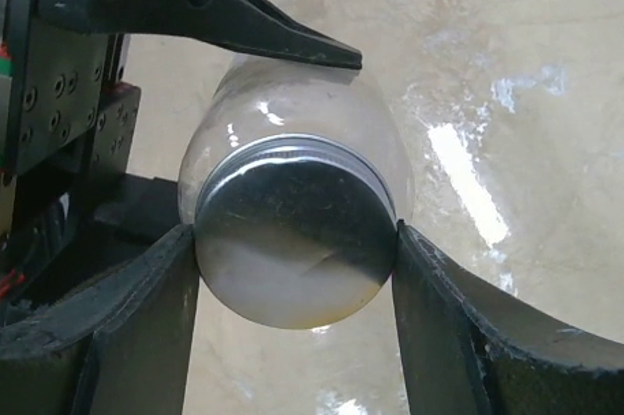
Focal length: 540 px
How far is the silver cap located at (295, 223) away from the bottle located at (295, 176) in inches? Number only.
0.5
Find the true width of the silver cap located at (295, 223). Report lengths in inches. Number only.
2.0
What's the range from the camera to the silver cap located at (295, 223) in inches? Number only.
5.3
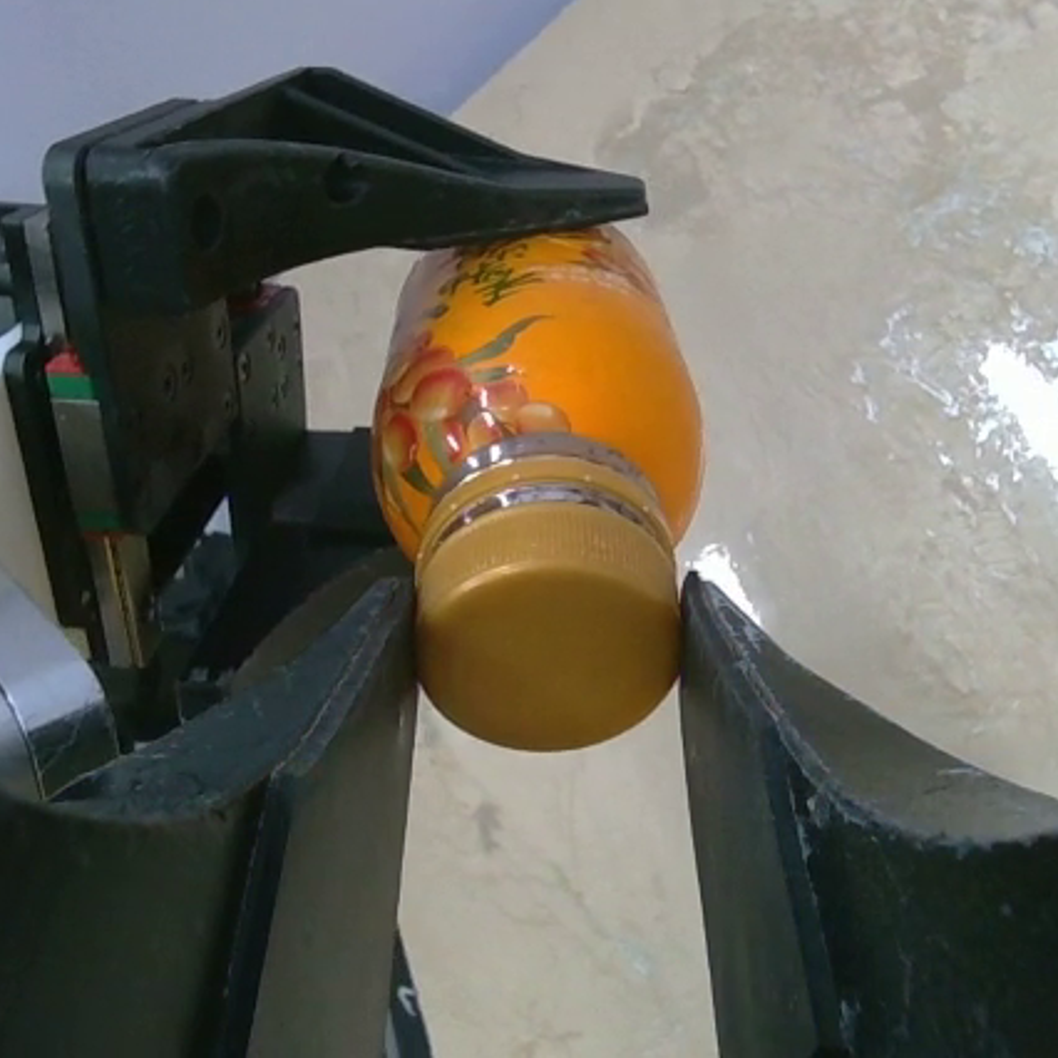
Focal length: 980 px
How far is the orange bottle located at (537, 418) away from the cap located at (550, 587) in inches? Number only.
1.4
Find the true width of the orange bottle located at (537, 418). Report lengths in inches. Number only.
2.2
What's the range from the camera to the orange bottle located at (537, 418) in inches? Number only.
6.3
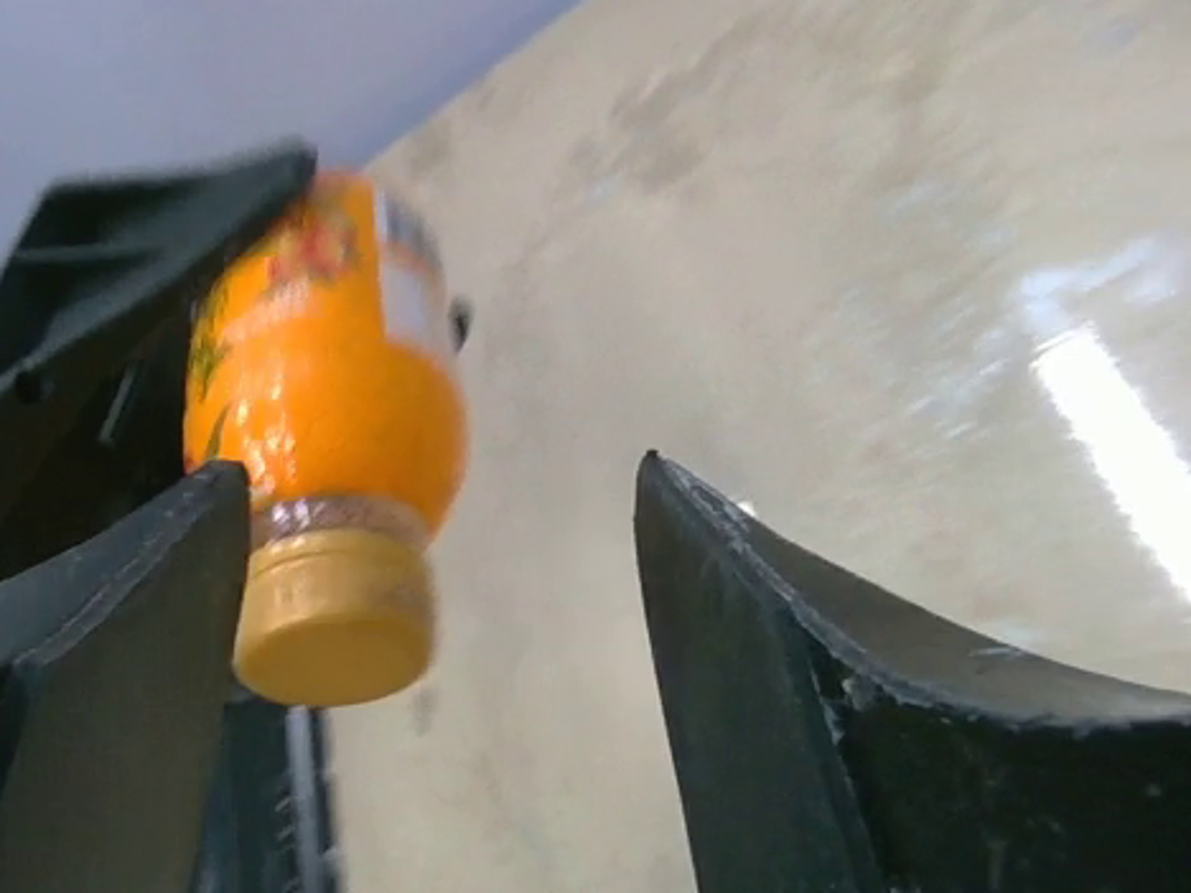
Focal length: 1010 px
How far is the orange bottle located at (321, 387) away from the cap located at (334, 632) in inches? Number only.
1.9
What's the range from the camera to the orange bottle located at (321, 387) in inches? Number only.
8.0
